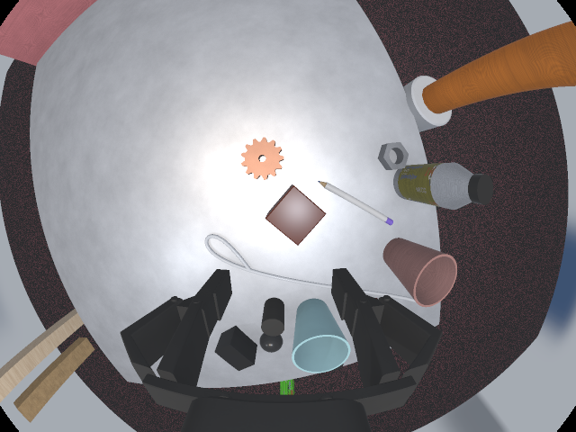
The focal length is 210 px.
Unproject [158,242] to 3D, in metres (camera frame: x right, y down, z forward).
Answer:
(-0.213, 0.044, 0.308)

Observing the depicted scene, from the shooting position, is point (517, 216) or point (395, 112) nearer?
point (395, 112)

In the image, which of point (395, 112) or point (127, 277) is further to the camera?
point (127, 277)

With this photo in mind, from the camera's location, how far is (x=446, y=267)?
222 millimetres

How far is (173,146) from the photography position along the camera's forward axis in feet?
0.925

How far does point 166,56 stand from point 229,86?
14.9 cm

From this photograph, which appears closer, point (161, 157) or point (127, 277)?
point (161, 157)

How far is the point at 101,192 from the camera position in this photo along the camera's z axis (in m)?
0.290

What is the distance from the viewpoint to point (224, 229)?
306mm

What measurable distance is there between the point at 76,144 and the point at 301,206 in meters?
0.475

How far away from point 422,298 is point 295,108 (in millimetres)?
311

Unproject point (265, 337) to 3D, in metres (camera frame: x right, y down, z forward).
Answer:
(-0.037, 0.199, 0.309)

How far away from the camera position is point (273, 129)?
0.282 metres

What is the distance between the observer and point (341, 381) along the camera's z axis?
1.505m

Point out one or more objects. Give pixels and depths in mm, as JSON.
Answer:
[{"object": "cylinder", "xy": [273, 317], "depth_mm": 274}, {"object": "pen", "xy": [356, 202], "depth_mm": 293}, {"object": "cup", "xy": [318, 348], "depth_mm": 278}, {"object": "bottle", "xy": [443, 185], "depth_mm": 185}, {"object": "cube", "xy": [294, 215], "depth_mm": 251}, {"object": "gear", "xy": [256, 155], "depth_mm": 272}]

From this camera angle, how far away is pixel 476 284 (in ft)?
4.512

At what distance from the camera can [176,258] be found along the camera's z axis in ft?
1.026

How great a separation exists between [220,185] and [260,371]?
370mm
